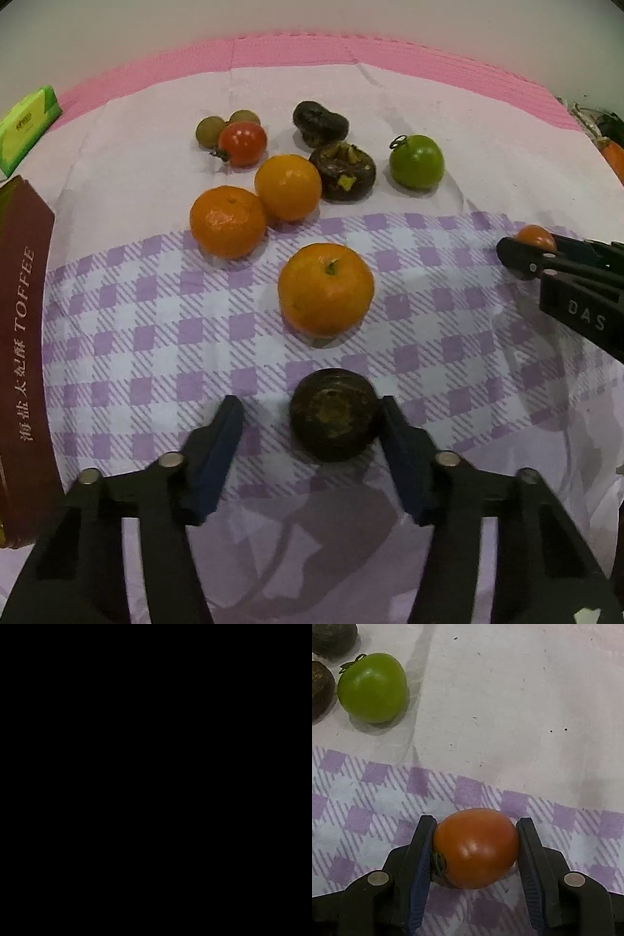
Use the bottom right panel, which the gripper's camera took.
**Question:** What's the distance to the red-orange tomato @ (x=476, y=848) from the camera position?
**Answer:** Estimated at 0.097 m.

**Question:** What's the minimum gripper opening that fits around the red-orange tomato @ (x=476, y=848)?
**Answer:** Around 0.032 m, I'd say.

